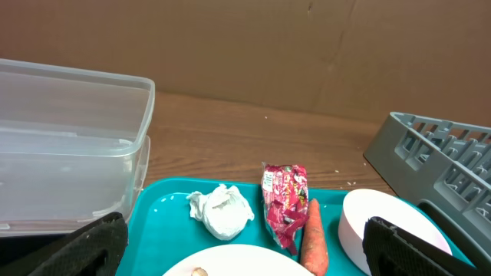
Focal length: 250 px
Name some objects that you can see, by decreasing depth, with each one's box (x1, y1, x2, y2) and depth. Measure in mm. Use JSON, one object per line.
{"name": "gray dish rack", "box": [364, 112, 491, 268], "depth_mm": 367}
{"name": "clear plastic container", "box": [0, 59, 155, 236], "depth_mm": 364}
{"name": "red snack wrapper", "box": [262, 165, 308, 255], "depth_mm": 338}
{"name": "white bowl", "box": [338, 189, 452, 275], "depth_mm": 321}
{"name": "crumpled white tissue", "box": [186, 184, 254, 241], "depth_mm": 280}
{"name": "teal tray", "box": [117, 177, 364, 276], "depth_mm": 272}
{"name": "orange carrot", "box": [300, 199, 328, 276], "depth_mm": 254}
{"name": "white plate", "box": [163, 245, 312, 276], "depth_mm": 245}

